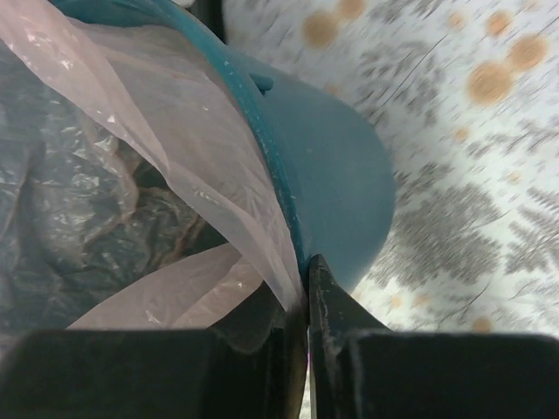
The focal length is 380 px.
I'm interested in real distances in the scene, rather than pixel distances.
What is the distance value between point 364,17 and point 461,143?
0.163m

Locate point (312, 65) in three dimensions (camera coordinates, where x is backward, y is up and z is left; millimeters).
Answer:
(-413, 158, -36)

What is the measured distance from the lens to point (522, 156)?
351mm

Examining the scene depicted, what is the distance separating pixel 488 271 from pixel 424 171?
0.123 m

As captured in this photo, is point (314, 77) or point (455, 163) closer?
point (455, 163)

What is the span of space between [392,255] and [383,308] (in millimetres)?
65

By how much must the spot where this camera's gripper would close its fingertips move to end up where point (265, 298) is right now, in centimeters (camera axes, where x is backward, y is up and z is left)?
(5.3, -0.3, 1.2)

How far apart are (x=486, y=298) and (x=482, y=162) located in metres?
0.142

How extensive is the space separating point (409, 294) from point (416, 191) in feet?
0.380

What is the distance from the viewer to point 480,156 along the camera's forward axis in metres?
0.364

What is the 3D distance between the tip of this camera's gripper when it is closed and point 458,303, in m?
0.317

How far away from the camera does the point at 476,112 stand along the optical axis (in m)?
0.360

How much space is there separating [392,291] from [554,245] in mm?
167

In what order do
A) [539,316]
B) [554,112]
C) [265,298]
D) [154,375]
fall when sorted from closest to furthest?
[154,375] < [265,298] < [554,112] < [539,316]

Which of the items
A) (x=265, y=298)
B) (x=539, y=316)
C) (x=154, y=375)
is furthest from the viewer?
(x=539, y=316)

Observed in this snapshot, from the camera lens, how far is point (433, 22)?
1.189 ft

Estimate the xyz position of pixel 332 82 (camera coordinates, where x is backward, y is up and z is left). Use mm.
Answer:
(-408, 138, -58)

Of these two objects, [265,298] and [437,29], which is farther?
[437,29]

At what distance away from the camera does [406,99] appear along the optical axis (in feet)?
1.255

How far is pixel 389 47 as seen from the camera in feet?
1.250

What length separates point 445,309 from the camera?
1.310 feet

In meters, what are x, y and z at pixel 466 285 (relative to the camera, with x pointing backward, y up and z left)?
(-0.388, -0.081, -0.200)

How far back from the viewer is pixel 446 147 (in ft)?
1.230

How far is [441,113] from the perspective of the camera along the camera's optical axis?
1.221 ft

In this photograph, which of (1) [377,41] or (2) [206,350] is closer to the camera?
(2) [206,350]

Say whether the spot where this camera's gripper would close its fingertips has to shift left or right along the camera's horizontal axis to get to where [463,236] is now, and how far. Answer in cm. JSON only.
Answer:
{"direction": "right", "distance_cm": 18.3}

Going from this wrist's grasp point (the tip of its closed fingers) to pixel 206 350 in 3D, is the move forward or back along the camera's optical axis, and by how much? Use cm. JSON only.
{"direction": "back", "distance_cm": 11.7}
